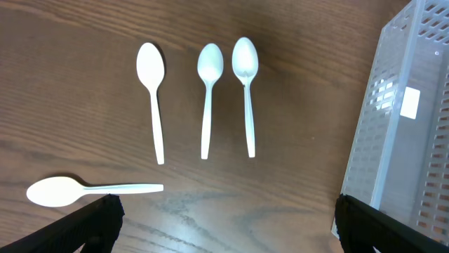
### Suppose I mirror this picture across its vertical axis. Would the white basket at (396, 176) then appear on the left or right?
Left.

### Would you agree or disagree with calling it a mistake to say the white spoon at (53, 192) is right of the gripper from the camera's view?
Agree.

### If the white basket at (396, 176) were slid sideways to the farther side edge of the photo, which edge would it reach, right or left?
Left.

